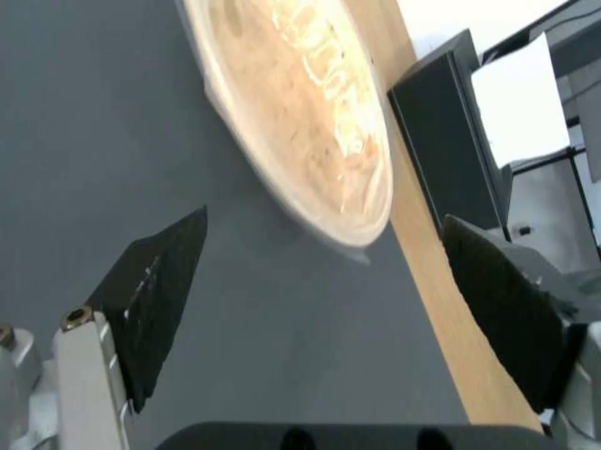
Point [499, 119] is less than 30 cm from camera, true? No.
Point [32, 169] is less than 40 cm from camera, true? Yes.
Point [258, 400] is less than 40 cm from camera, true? Yes.
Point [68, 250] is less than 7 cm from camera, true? No.
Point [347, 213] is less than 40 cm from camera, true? Yes.
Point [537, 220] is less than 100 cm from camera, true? No.
